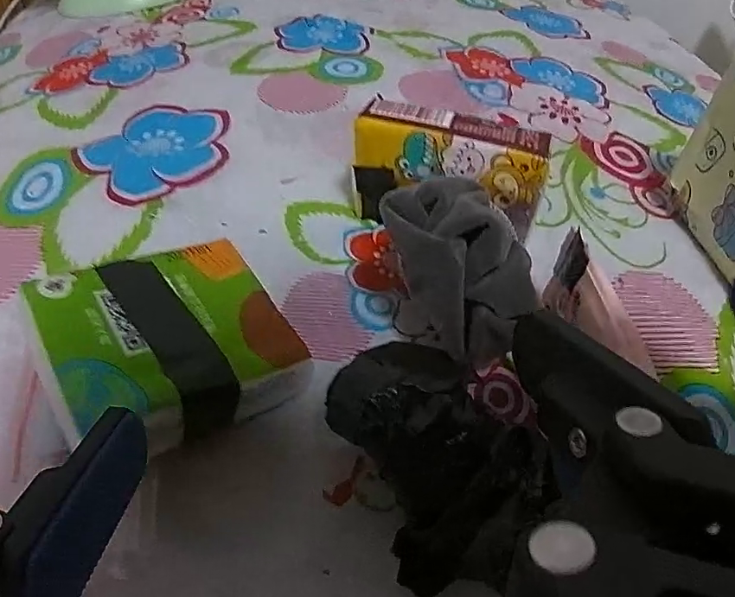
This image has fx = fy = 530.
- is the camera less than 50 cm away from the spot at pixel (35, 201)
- Yes.
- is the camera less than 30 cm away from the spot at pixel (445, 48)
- No.
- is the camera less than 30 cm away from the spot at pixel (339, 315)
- Yes.
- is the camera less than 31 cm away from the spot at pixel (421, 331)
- Yes.
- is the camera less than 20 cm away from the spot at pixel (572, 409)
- Yes.
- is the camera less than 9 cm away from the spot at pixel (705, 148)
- No.
